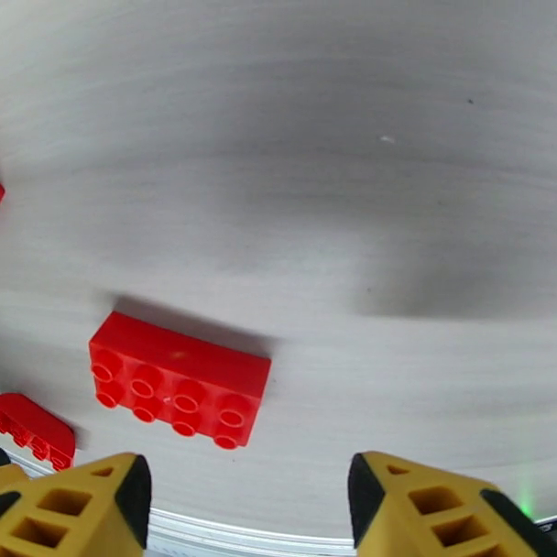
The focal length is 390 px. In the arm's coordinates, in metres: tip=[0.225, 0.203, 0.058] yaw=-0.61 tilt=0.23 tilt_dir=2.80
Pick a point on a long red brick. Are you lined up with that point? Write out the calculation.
Long red brick: at (180, 381)
Where the gripper would land: (293, 352)
Gap right in the image ≈ -0.034 m
Gap up in the image ≈ -0.003 m
Image right, in the arm's axes = (cos(yaw), sin(yaw)) = (cos(-0.61), sin(-0.61)) = (0.820, -0.573)
Image up, in the arm's axes = (-sin(yaw), cos(yaw)) = (0.573, 0.820)
Move = gap right · image right + gap up · image up = -0.034 · (0.820, -0.573) + (-0.003) · (0.573, 0.820) = (-0.030, 0.017) m
Goal = tip + move = (0.225, 0.203) + (-0.030, 0.017) = (0.195, 0.220) m
Distance to move = √((-0.030)² + 0.017²) = 0.034 m
Lined up (within 0.02 m)? 0.034 ≥ 0.02, so no
